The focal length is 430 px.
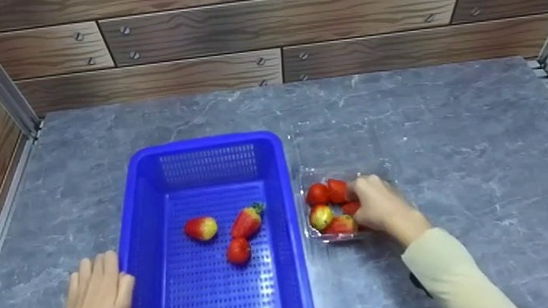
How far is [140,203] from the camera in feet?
2.310

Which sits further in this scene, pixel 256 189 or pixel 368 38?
pixel 368 38

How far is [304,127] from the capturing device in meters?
0.881

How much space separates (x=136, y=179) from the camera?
2.335 ft

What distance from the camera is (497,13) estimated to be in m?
0.875

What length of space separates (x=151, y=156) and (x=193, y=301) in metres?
0.245

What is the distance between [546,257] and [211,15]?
2.276ft

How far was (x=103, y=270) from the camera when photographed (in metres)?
0.611

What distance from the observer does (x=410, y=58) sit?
0.959 meters

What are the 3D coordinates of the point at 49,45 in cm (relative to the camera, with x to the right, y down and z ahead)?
(-45.3, -21.7, 81.2)

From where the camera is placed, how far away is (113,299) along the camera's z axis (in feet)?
1.887

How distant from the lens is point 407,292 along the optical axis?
2.293ft

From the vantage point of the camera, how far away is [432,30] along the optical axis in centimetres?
88.9

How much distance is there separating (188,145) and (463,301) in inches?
18.49

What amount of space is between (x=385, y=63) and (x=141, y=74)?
1.788ft

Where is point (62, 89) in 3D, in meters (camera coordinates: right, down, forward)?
(-0.475, -0.143, 0.917)

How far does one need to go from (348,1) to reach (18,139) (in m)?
0.783

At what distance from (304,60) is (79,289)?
608mm

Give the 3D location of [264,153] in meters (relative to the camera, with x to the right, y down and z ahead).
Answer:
(-0.018, -0.002, 0.777)
